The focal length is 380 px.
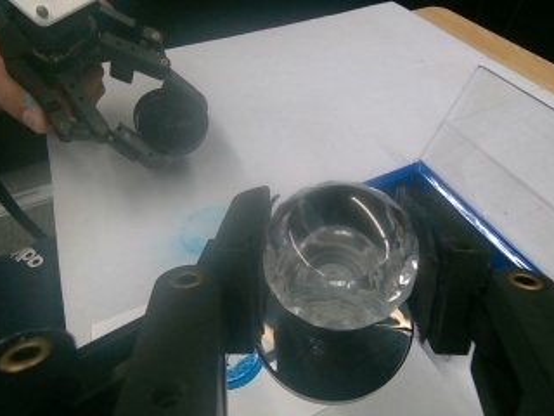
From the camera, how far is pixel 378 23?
20.27 inches

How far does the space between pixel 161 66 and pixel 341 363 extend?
0.276 metres

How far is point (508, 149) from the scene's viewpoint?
251 millimetres

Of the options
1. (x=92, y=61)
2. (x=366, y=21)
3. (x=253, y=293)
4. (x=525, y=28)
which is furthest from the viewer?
(x=525, y=28)

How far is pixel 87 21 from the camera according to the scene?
0.883 ft

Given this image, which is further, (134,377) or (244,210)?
(244,210)

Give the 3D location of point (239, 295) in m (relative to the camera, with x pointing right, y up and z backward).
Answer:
(-0.008, -0.018, -0.079)

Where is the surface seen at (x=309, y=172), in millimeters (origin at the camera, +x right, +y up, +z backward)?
(28, 30, -321)

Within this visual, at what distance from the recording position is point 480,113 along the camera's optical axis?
0.260 meters

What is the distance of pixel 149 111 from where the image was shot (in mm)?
281

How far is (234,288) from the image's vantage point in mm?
78

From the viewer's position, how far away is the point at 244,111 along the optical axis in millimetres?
384

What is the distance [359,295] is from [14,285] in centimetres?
31.0

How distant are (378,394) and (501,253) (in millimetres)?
124

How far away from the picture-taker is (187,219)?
29.3cm

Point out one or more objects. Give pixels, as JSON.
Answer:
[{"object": "clear faceted knob", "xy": [343, 252]}]

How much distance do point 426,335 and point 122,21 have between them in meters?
0.304

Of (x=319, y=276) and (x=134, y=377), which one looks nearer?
(x=134, y=377)
